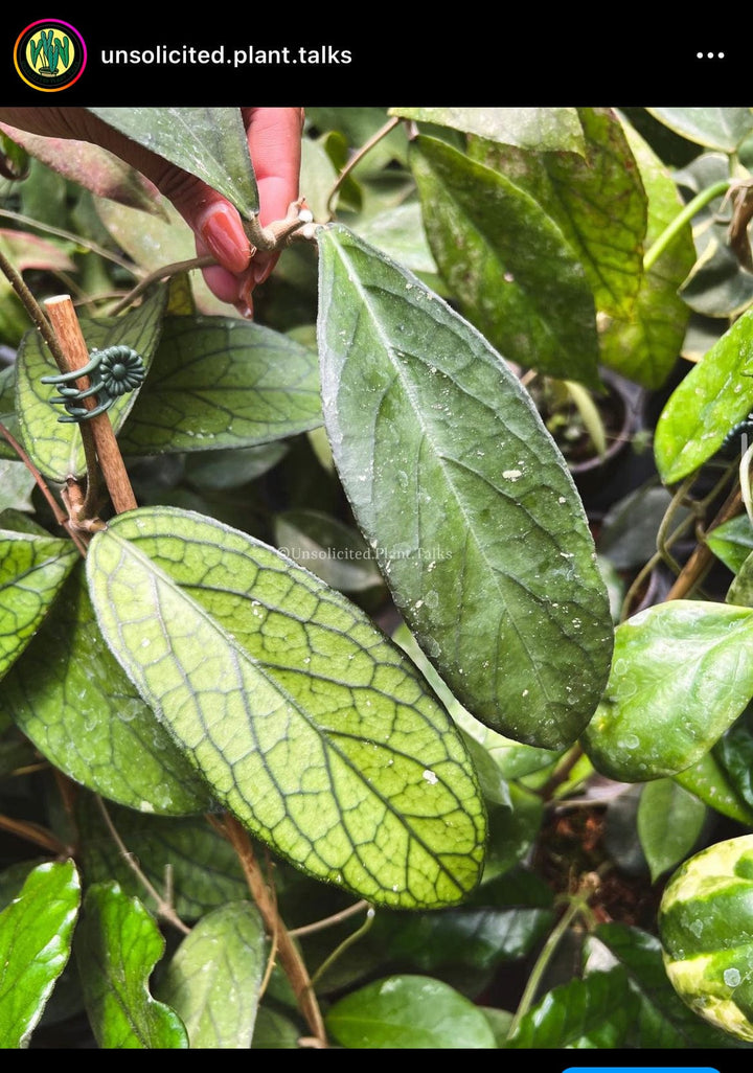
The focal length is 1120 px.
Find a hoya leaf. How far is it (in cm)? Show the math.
Position in the image: (460, 500)
Endpoints: (336, 225), (572, 740)
Size in the image = √((572 − 336)² + (740 − 225)²) = 566 px
Real size ≈ 15.3 cm
Distance = focal length × real size / size in the image = 1120 × 15.3 / 566 = 30.3 cm
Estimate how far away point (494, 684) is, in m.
0.301
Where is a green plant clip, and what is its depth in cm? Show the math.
Position in the image: (103, 380)
Endpoints: (55, 404), (140, 357)
Size in the image = √((140 − 55)² + (404 − 357)²) = 97 px
Real size ≈ 2.6 cm
Distance = focal length × real size / size in the image = 1120 × 2.6 / 97 = 30.0 cm
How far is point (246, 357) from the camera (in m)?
0.390
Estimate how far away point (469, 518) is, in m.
0.302
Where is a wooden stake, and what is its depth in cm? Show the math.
Position in the image: (101, 420)
Endpoints: (56, 296), (128, 508)
Size in the image = √((128 − 56)² + (508 − 296)²) = 224 px
Real size ≈ 6.2 cm
Distance = focal length × real size / size in the image = 1120 × 6.2 / 224 = 31.0 cm
